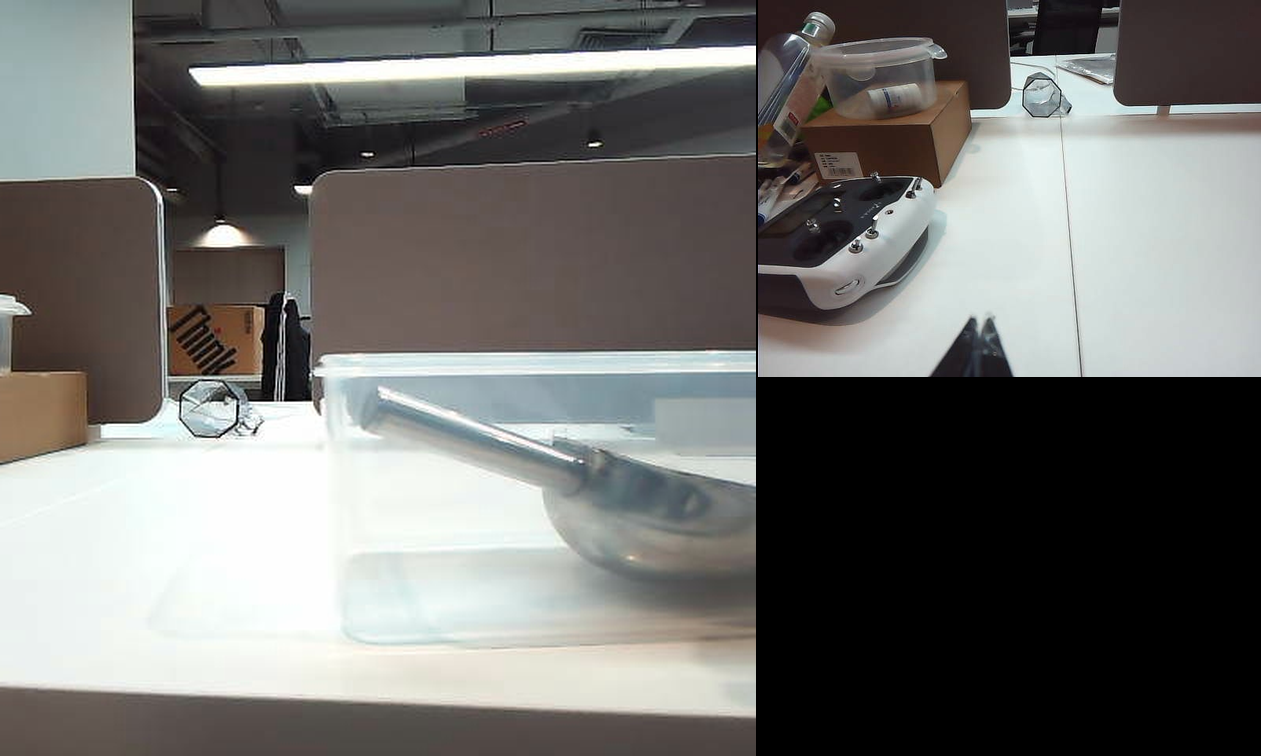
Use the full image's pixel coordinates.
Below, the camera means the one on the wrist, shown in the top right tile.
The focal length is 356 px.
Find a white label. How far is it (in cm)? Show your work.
Location: (839, 164)
Opposite edges: (819, 165), (860, 165)
Size in the image = 860 - 819 = 41 px
Real size ~ 5.9 cm
Depth = focal length * real size / size in the image = 356 * 5.9 / 41 = 51.2 cm
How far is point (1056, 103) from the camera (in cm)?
73.7
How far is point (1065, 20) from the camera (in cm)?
237.5
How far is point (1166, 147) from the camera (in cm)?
58.1
